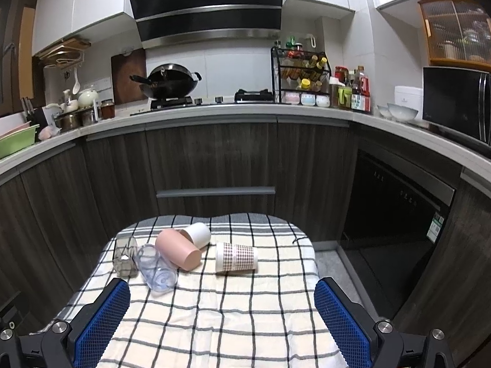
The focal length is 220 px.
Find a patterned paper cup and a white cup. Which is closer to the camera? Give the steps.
Patterned paper cup: at (231, 257), depth ≈ 47.9 cm
White cup: at (197, 232), depth ≈ 56.7 cm
Depths: 47.9 < 56.7
Closer to the camera: patterned paper cup
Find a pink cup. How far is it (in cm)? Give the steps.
Location: (177, 249)
Edges: (158, 234), (198, 265)
Size in pixels = √((198 − 158)² + (265 − 234)²) = 51 px
Real size ≈ 12.3 cm
Depth = focal length × real size / size in pixels = 220 × 12.3 / 51 = 53.1 cm
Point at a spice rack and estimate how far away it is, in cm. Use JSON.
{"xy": [285, 61], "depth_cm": 105.3}
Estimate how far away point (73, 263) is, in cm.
90.1
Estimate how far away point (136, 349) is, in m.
0.328
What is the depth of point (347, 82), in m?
0.975
